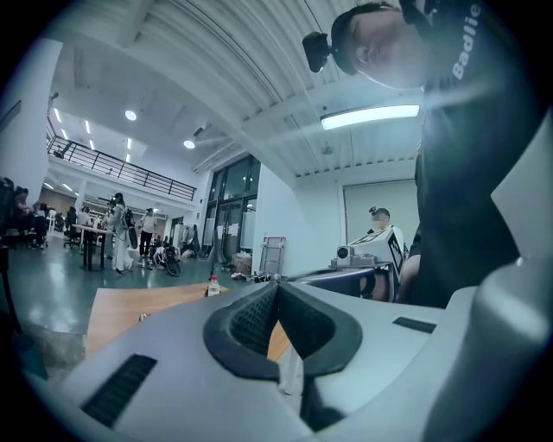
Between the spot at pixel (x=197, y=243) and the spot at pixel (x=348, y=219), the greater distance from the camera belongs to the spot at pixel (x=197, y=243).
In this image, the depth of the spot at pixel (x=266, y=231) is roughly 3.4 m.
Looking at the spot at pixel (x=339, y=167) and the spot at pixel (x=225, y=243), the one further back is the spot at pixel (x=225, y=243).
